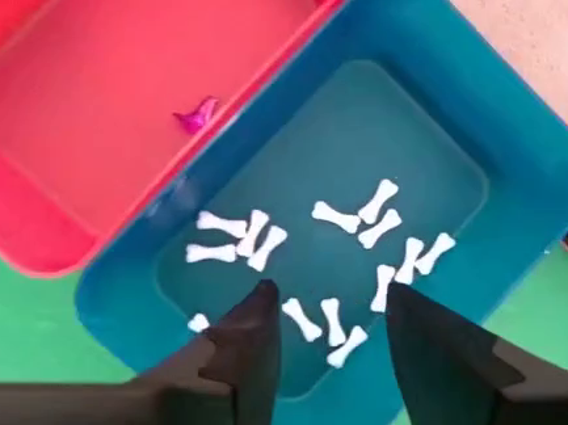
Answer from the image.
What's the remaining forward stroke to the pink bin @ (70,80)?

13.2 cm.

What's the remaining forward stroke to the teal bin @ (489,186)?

12.0 cm.

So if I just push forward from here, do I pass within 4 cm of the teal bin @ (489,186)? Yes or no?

No.

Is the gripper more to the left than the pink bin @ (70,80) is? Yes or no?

No.

